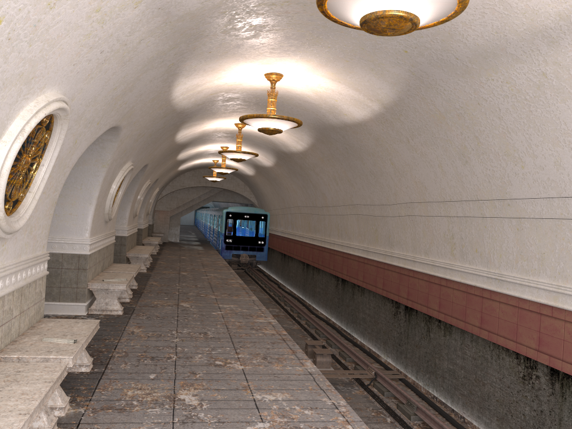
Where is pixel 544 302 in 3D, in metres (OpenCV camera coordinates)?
(2.95, 1.00, 6.04)

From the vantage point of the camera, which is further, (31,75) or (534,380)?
(534,380)

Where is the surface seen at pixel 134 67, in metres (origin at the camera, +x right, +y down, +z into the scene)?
(-1.57, -1.53, 5.44)

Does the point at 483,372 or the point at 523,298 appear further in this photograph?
the point at 483,372

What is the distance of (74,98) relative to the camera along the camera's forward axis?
15.2 ft

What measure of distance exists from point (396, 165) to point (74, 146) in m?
5.60

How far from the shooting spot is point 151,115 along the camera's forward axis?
8.22 meters

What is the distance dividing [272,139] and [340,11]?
35.5 ft

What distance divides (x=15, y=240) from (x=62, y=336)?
105 centimetres

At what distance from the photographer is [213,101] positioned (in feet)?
32.5

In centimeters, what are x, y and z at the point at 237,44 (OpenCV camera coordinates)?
(-60, -212, 655)

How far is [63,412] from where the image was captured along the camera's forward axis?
4381 millimetres

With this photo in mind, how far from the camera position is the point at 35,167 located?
14.8 ft

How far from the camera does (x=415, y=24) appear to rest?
3.47m

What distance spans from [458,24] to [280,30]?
2.10m

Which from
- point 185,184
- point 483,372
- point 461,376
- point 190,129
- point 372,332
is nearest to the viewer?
point 483,372

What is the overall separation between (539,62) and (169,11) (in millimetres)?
3399

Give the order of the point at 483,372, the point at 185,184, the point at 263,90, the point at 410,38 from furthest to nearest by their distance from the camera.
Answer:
the point at 185,184 → the point at 263,90 → the point at 483,372 → the point at 410,38

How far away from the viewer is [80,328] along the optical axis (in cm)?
536

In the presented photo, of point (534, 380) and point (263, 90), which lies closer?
point (534, 380)

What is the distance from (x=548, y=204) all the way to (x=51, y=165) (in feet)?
17.0

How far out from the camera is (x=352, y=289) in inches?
512

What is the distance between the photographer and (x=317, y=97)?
913 cm
